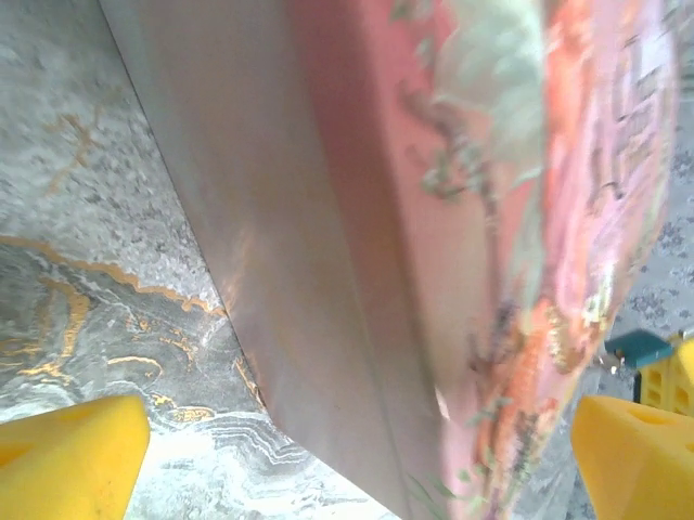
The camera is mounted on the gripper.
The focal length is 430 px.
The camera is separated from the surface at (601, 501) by 8.4 centimeters.
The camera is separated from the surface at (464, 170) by 7.6 centimeters.
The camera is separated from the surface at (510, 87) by 8.2 centimeters.
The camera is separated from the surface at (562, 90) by 10.0 centimeters.
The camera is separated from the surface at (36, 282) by 10.3 centimeters.
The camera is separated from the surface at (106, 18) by 10.3 centimeters.
